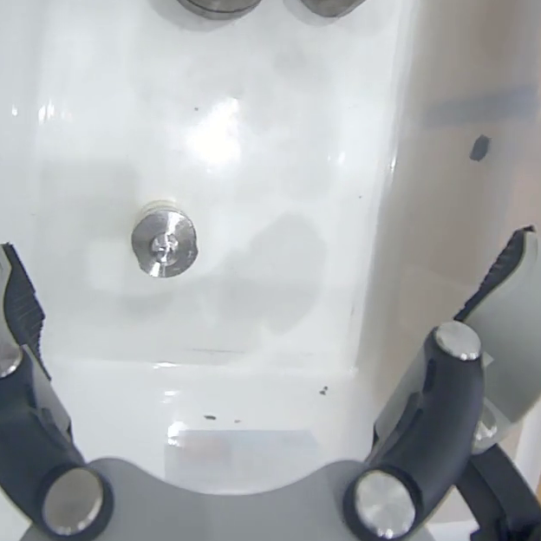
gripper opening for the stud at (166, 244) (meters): 0.024
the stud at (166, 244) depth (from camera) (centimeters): 15.0
